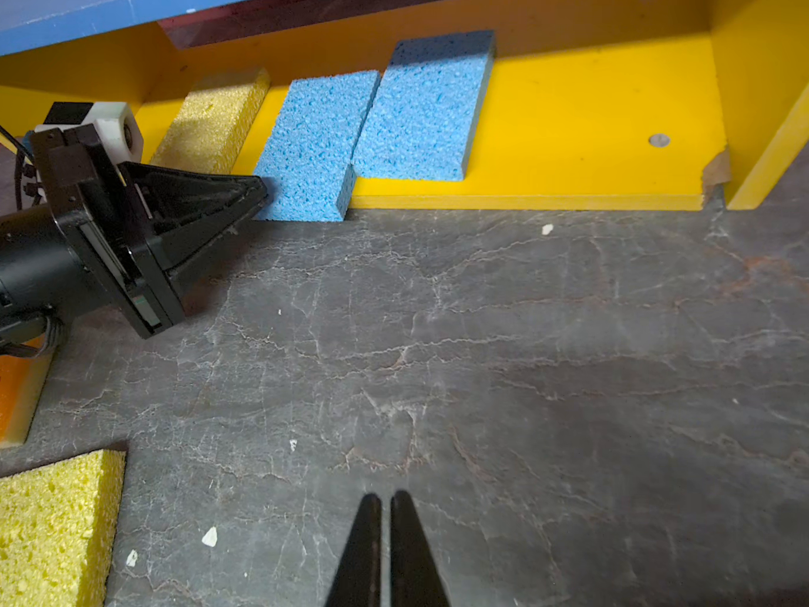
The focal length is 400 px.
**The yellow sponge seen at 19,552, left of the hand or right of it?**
Compared with the jaws, the yellow sponge seen at 19,552 is off to the left.

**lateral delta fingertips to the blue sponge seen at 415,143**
The lateral move that lines the hand up with the blue sponge seen at 415,143 is 2.2 centimeters to the right.

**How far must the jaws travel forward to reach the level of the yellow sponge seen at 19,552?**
The axial distance from the jaws to the yellow sponge seen at 19,552 is 7.0 centimeters.

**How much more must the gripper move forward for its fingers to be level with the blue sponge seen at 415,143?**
In the pointing direction, the distance still to close between the jaws and the blue sponge seen at 415,143 is 20.4 centimeters.

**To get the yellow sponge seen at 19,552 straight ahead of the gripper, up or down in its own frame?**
In the tool frame, the vertical direction toward the yellow sponge seen at 19,552 is down.

